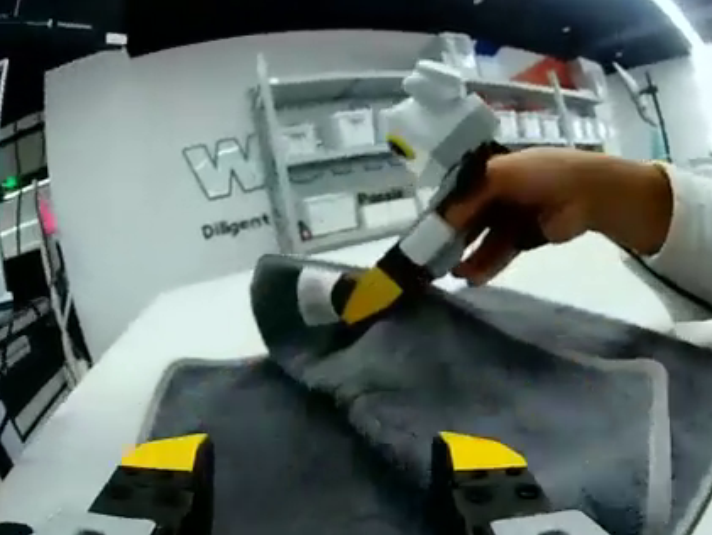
Tell me: the point at column 318, row 143 or the point at column 24, row 344, which is nearer the camera?
Answer:
The point at column 24, row 344.
How far from the camera would you say the point at column 169, row 136 is? Give it in m. Round it.
Answer:
2.4 m.
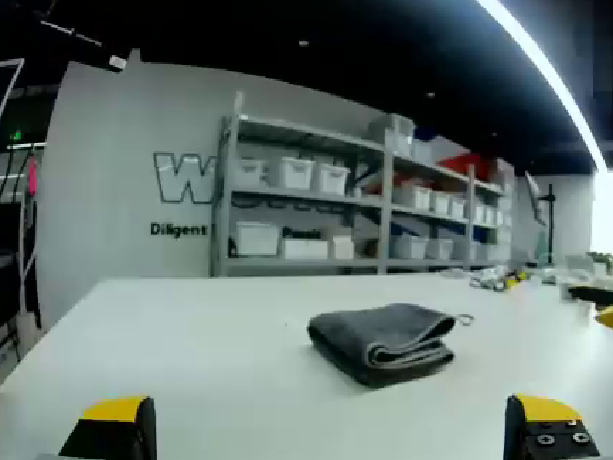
Tell me: the point at column 520, row 177 or the point at column 537, row 317, which is nearer the camera?
Answer:
The point at column 537, row 317.
How far from the camera would you say the point at column 164, row 239 is? Give it in m. Round it.
Answer:
2.6 m.
